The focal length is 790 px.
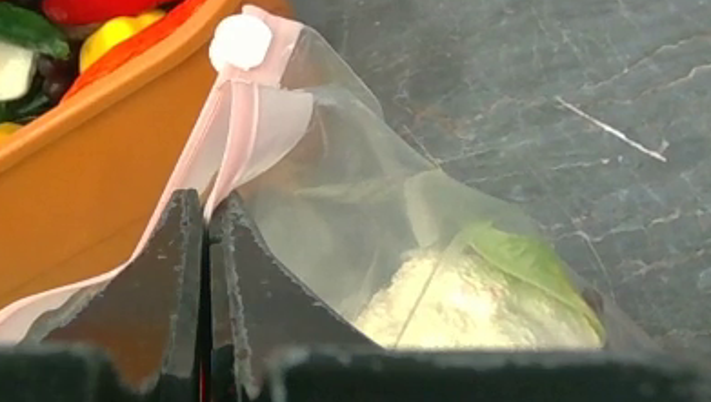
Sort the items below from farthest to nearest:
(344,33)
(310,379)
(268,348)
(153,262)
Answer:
(344,33) → (153,262) → (268,348) → (310,379)

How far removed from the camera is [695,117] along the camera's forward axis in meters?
0.440

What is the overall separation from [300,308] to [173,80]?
0.293 m

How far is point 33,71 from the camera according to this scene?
1.720 feet

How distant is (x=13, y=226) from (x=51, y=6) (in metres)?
0.170

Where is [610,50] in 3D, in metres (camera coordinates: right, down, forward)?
(0.143, -0.088, 0.476)

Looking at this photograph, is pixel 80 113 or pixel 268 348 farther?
pixel 80 113

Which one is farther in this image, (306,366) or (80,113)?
(80,113)

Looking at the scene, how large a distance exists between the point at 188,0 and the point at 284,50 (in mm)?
270

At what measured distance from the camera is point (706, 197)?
16.44 inches

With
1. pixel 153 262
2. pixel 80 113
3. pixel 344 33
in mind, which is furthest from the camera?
pixel 344 33

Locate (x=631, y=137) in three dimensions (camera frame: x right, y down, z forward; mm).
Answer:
(143, -35, 444)

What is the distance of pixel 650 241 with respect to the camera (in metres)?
0.415

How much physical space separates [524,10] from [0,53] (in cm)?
35.8

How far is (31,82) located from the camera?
0.524 meters

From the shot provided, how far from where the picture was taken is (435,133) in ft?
1.593

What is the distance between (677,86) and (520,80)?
8.1 cm

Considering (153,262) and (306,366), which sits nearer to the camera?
(306,366)

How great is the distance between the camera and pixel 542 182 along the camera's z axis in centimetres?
44.8

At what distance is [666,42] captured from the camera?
468 mm

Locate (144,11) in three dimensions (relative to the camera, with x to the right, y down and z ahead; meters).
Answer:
(-0.128, -0.115, 0.458)

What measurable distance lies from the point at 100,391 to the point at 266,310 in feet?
0.174

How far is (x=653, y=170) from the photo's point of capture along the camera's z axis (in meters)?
0.432
